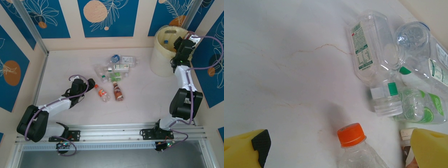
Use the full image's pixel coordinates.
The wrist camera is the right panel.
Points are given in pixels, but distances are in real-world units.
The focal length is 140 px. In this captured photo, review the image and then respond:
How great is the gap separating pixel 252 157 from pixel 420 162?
97 millimetres

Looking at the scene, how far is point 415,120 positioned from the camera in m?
0.220

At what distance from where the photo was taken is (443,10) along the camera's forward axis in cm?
43.5

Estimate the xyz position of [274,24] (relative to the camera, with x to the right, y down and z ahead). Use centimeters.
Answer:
(-7.8, -7.7, 18.0)

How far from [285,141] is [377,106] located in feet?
0.447

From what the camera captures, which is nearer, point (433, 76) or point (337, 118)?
point (337, 118)

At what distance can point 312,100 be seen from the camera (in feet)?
0.592

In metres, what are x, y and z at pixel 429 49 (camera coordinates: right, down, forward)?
(0.224, -0.084, 0.336)

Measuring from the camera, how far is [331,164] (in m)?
0.172

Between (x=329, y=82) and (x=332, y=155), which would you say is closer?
(x=332, y=155)

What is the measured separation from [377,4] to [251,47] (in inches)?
12.16

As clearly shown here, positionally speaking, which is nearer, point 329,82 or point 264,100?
point 264,100

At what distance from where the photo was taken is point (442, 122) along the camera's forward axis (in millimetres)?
258

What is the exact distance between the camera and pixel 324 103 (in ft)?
0.618

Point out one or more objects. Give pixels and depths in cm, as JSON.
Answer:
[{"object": "orange-capped bottle", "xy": [351, 136], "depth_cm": 15.6}]

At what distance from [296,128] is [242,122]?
53 millimetres

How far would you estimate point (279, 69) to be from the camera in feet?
0.552

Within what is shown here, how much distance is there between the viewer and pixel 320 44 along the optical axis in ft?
0.697
